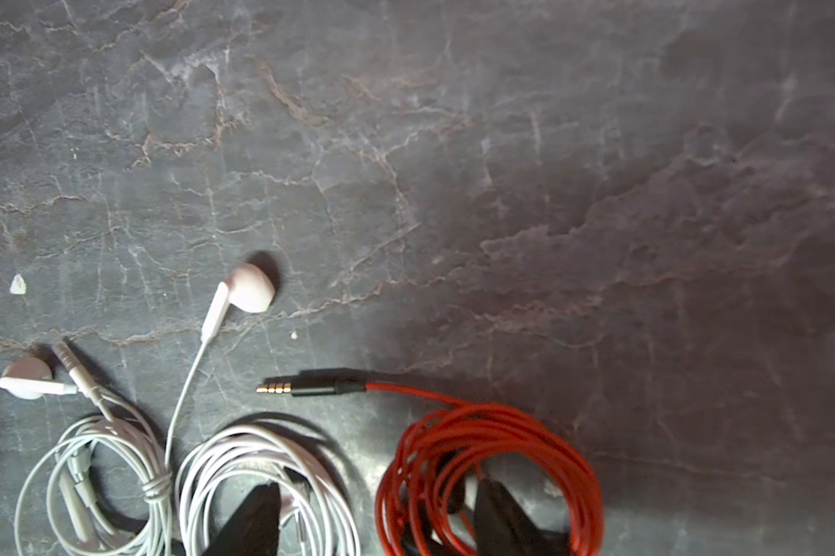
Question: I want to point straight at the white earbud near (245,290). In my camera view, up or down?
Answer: up

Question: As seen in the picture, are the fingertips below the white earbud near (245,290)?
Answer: yes

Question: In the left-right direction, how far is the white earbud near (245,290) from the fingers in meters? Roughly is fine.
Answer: 0.04 to the left

